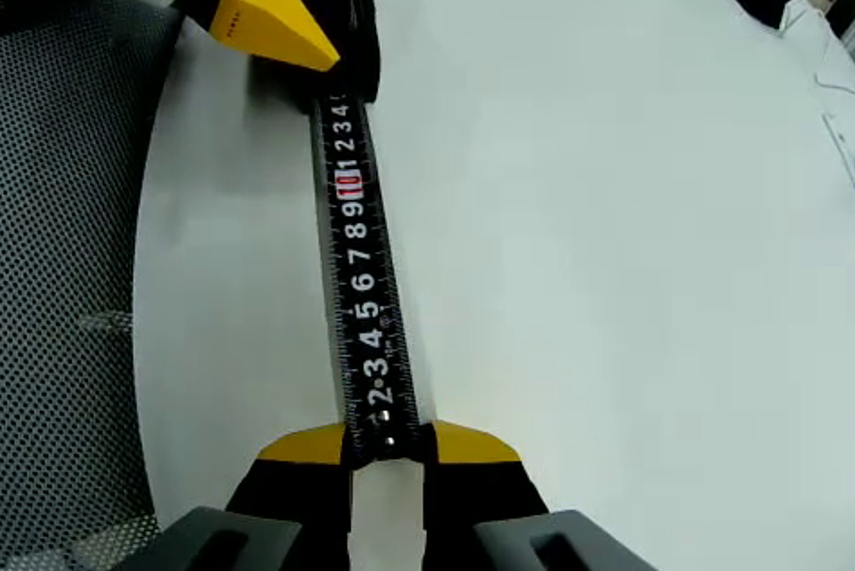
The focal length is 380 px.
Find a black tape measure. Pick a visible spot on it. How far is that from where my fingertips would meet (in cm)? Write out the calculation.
Where the fingertips would meet: pixel (399, 407), depth ≈ 12.5 cm
Black tape measure: pixel (368, 321), depth ≈ 12.1 cm
Forward = object depth − fingertip depth = 12.1 − 12.5 = -0.4 cm
Right of the fingertips ≈ -1.1 cm
Down from the fingertips ≈ -3.3 cm
Straight-line distance = √(forward² + right² + down²) = √((-0.4)² + (-1.1)² + (-3.3)²) = 3.5 cm
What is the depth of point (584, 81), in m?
0.176
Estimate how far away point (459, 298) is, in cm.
14.1
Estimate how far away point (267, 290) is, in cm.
14.5
